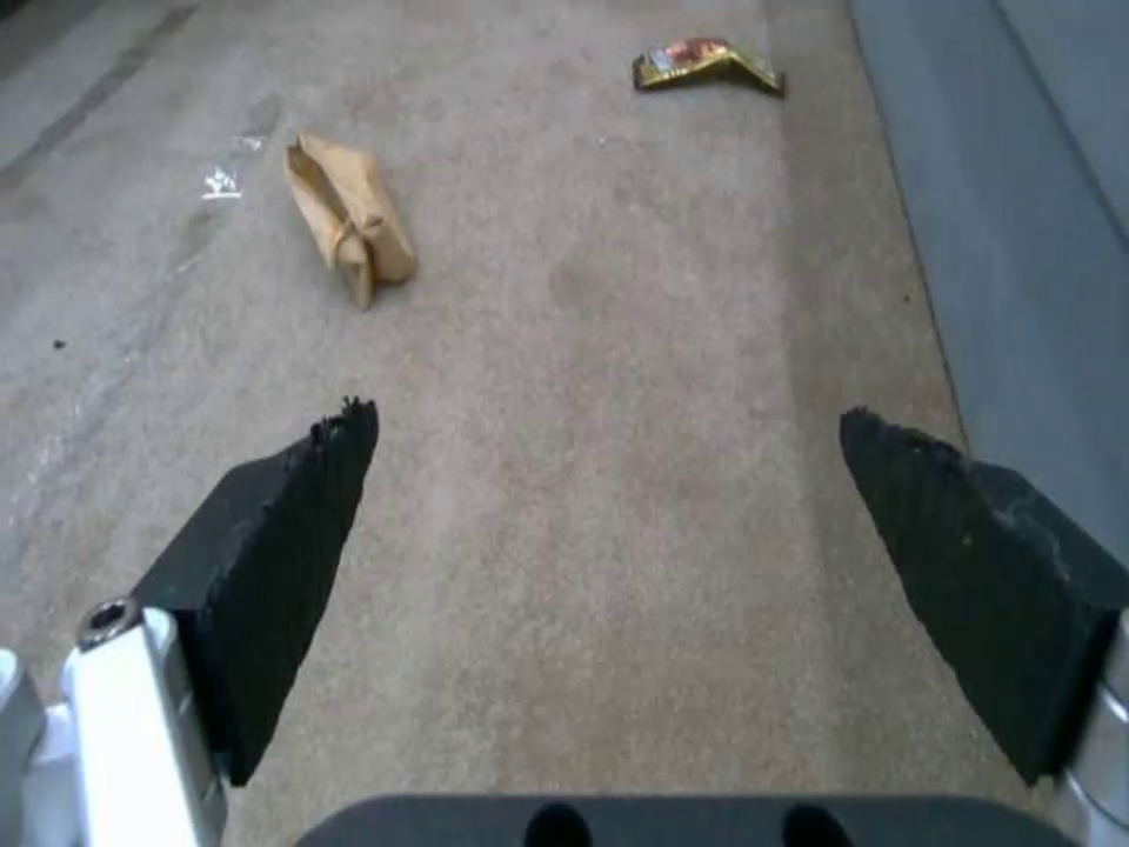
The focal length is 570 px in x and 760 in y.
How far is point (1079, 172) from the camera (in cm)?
31.7
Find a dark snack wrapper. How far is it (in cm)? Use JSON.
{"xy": [706, 64], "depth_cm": 72.8}
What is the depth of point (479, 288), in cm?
57.3
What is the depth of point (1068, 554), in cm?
7.7
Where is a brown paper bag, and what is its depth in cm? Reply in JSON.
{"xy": [349, 214], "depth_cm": 55.8}
